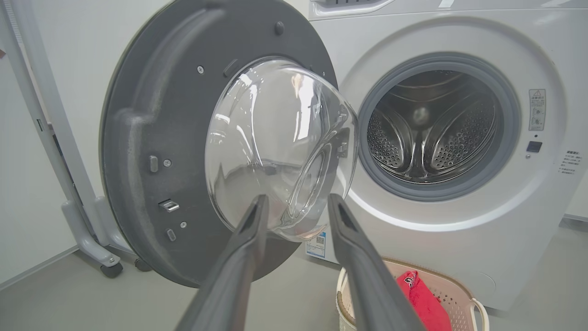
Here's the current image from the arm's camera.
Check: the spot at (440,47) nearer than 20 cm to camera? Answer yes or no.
no
